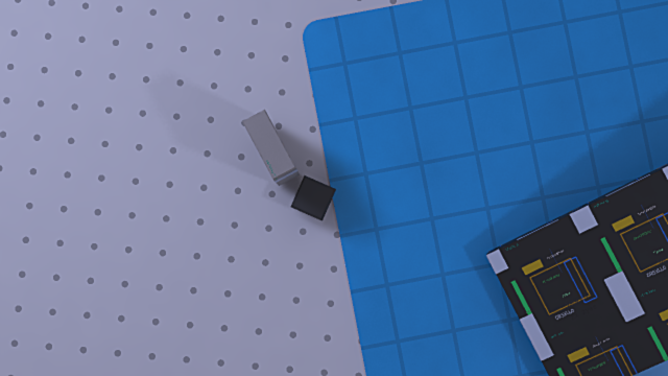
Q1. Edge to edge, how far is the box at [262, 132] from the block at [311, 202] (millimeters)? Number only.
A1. 4

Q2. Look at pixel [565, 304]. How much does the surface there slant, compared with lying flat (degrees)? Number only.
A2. 15

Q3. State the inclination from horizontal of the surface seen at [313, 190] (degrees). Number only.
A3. 0

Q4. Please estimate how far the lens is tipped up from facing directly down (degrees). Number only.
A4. 3

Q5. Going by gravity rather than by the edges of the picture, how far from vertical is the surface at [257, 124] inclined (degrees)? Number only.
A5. 90

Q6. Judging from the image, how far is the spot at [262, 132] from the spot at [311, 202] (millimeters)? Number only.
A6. 71

